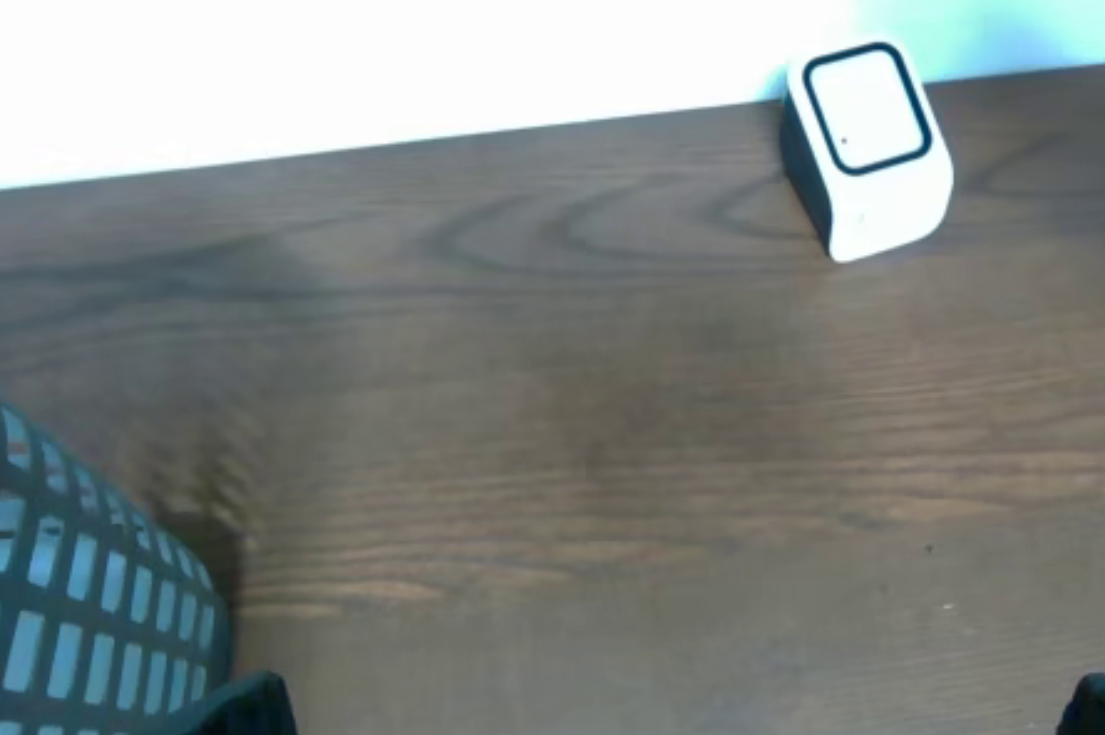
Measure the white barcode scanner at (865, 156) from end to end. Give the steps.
Real size ≈ 13.5 cm
Endpoints: (825, 55), (900, 244)
Size in pixels = √((900 − 825)² + (244 − 55)²) = 203 px
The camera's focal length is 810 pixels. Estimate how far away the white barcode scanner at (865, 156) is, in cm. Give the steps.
Distance from the camera = focal length × real size ÷ size in pixels = 810 × 13.5 ÷ 203 = 53.9 cm
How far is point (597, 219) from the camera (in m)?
0.585
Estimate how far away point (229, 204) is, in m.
0.591
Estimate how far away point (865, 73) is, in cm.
53.1
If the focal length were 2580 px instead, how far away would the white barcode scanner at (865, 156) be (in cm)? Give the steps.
Distance from the camera = focal length × real size ÷ size in pixels = 2580 × 13.5 ÷ 203 = 171.6 cm
